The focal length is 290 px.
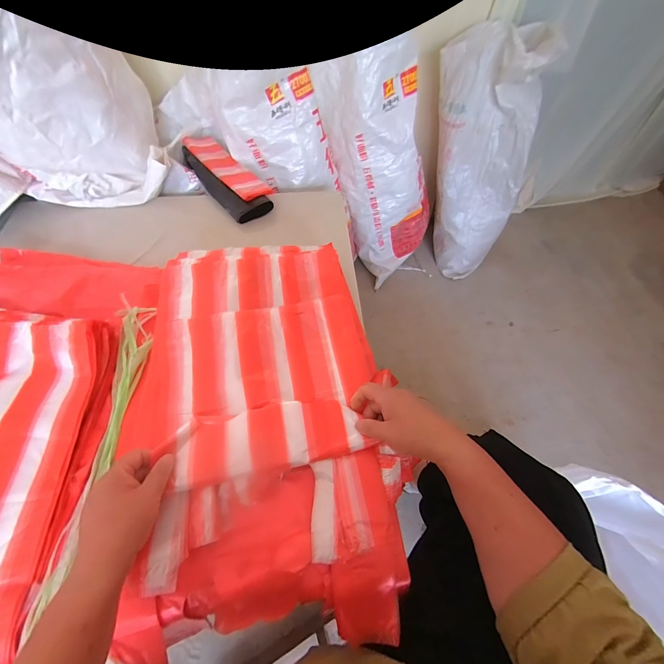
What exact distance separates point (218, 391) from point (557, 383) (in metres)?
1.087

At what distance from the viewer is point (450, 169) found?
874mm

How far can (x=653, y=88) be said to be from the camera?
1.038 m

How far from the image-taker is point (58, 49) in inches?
20.06

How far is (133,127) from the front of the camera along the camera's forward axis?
658 mm

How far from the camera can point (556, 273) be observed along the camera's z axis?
43.14 inches

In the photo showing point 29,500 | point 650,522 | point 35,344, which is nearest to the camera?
point 29,500

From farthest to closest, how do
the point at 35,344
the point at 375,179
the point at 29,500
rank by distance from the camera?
the point at 375,179
the point at 35,344
the point at 29,500

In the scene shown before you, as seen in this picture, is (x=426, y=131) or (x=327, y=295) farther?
(x=426, y=131)

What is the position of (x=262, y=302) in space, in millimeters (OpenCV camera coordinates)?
(-117, -49, 487)

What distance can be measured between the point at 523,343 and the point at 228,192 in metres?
1.017

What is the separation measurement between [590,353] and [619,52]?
1004 mm

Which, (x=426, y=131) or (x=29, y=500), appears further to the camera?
(x=426, y=131)

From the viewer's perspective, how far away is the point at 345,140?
794 mm

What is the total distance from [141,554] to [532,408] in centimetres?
100.0

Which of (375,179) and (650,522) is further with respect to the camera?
(375,179)

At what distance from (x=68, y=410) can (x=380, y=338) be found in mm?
863

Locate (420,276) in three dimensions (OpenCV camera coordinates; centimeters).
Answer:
(34.2, -21.6, 113.1)

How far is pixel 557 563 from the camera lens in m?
0.274

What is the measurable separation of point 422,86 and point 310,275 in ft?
2.847

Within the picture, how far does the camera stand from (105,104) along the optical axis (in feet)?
1.966

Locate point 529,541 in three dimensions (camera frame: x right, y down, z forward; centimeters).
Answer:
(19.0, 20.2, 28.0)

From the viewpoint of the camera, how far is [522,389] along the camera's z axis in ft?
2.979
